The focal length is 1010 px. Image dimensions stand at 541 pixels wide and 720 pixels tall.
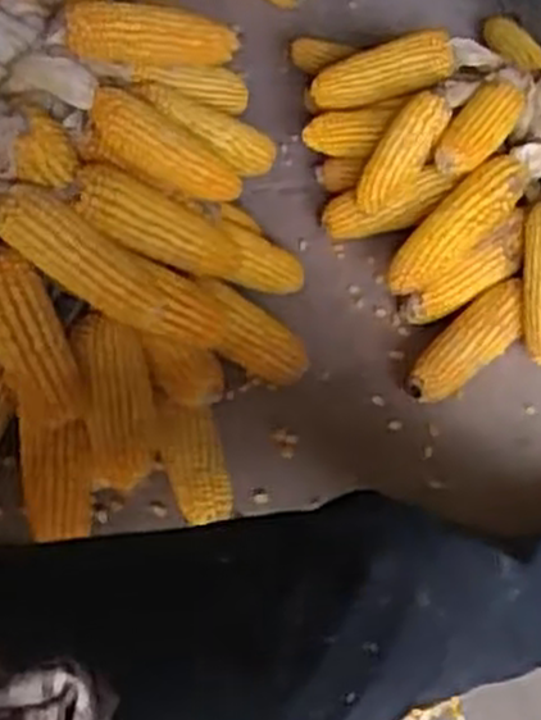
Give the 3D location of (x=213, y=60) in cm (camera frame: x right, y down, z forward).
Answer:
(-5.6, -28.6, 94.1)

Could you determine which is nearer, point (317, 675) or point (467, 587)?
point (317, 675)

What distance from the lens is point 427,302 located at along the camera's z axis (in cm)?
106.4

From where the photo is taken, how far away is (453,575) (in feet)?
1.83

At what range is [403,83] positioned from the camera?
114.3 cm

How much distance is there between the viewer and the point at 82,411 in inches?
33.56

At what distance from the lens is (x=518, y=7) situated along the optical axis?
4.293ft

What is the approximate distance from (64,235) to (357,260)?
1.403 feet

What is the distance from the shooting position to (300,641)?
19.26 inches

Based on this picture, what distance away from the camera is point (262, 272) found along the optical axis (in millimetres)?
1024

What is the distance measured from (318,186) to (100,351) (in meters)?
0.43

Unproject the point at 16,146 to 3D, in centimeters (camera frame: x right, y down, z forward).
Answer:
(-20.0, -16.8, 79.4)

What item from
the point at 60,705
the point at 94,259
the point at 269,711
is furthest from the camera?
the point at 94,259

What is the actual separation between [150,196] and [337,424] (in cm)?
31.5

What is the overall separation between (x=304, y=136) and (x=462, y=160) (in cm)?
20.8

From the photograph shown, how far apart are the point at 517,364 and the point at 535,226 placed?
0.15 metres

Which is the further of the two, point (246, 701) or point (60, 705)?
point (246, 701)

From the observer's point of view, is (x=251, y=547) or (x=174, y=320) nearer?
(x=251, y=547)

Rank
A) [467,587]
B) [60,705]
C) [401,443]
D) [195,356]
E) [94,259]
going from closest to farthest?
[60,705], [467,587], [94,259], [195,356], [401,443]

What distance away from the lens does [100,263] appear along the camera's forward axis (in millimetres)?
828

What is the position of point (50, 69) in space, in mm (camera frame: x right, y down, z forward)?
(-190, -250, 857)

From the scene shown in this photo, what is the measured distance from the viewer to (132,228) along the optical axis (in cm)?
85.4

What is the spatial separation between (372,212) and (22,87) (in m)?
0.41
